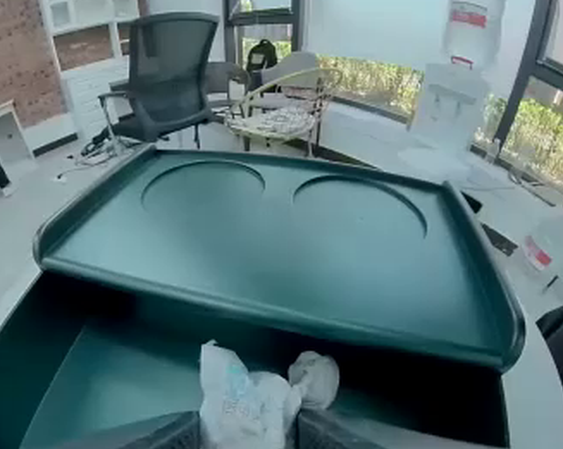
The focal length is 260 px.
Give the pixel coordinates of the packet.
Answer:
(247, 427)

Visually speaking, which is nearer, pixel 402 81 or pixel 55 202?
pixel 55 202

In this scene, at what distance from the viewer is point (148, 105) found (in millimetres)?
1537

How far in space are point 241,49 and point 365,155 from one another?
94.99 inches

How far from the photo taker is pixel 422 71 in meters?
2.13

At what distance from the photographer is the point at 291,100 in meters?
2.68

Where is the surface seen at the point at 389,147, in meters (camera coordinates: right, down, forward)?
(0.941, -0.693, 2.270)

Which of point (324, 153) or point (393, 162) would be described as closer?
point (393, 162)

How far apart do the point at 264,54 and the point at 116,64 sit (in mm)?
2210

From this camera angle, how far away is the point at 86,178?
229.3 centimetres

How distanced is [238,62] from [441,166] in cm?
309.3

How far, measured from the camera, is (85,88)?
110.98 inches

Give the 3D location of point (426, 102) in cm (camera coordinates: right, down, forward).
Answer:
(93.8, -82.2, 161.8)

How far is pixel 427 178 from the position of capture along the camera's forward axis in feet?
5.92

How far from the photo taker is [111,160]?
8.625 ft

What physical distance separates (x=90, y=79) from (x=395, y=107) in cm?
365.0

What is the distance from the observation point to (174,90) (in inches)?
64.57

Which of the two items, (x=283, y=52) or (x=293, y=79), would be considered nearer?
(x=293, y=79)
